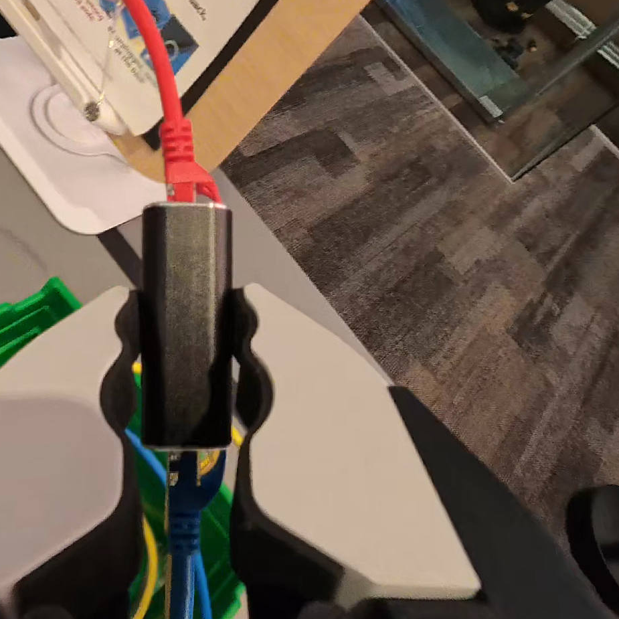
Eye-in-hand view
In the real scene, the surface at x=421, y=308 and the surface at x=569, y=390 are separated by 0.7 m, point to point.
The surface at x=421, y=308 appears at a camera distance of 1.9 m.
Out of the surface at x=517, y=474 and the surface at x=476, y=110, closest to the camera is the surface at x=517, y=474.
Measured from the camera, the farther of the surface at x=578, y=586 and the surface at x=569, y=390 is the surface at x=569, y=390.
The distance between the lens and the surface at x=482, y=93 is 2.9 m.
